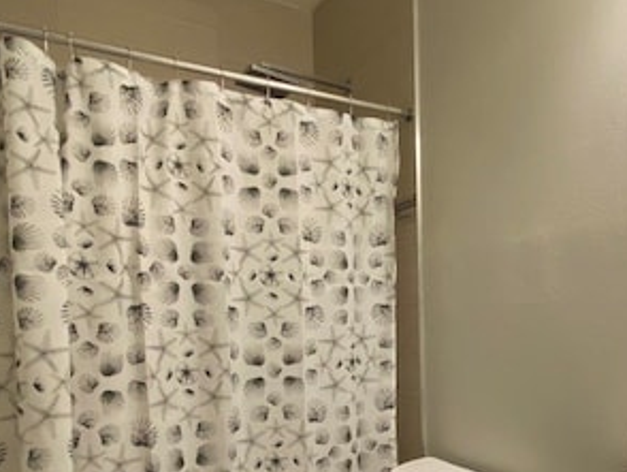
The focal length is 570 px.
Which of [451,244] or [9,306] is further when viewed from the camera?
[451,244]

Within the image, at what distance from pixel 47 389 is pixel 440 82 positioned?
1.45 meters

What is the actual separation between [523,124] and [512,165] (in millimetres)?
109

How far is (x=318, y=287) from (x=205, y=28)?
126cm

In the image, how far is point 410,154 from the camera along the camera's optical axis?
2040mm

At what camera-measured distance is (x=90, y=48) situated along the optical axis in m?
1.66

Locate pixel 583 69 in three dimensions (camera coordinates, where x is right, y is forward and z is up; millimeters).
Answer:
(670, 1397, 398)

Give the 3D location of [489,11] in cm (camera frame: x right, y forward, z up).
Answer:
(53, 173, 63)

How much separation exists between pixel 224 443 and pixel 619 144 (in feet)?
4.30

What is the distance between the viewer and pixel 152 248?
166 centimetres

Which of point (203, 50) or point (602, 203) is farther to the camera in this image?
point (203, 50)

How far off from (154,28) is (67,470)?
1.71 metres

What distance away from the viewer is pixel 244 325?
5.70 feet

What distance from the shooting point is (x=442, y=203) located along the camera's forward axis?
187cm

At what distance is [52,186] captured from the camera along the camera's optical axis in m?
1.52

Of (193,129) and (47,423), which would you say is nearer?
(47,423)

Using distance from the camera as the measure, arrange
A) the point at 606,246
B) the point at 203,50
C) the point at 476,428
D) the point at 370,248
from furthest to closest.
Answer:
the point at 203,50 → the point at 370,248 → the point at 476,428 → the point at 606,246

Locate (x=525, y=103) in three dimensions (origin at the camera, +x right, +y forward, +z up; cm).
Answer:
(59, 156, 35)

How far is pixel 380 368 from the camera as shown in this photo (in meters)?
1.90

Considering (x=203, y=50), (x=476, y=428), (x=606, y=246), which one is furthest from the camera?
(x=203, y=50)

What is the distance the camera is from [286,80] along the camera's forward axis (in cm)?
218

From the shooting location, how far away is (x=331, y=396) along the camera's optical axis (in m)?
1.82

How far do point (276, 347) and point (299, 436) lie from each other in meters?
0.30
